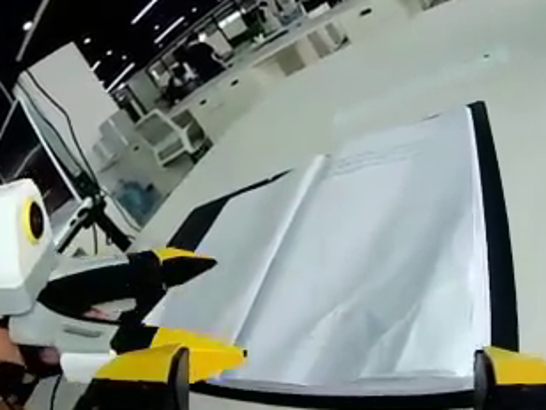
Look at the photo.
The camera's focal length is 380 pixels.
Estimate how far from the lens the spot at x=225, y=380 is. 25.2 centimetres
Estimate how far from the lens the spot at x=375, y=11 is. 208.1 centimetres
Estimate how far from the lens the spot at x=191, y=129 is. 333.5 centimetres
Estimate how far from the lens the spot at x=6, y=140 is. 65.8 centimetres
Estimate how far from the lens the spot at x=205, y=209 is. 60.6 centimetres
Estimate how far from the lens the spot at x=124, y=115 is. 379.0 centimetres
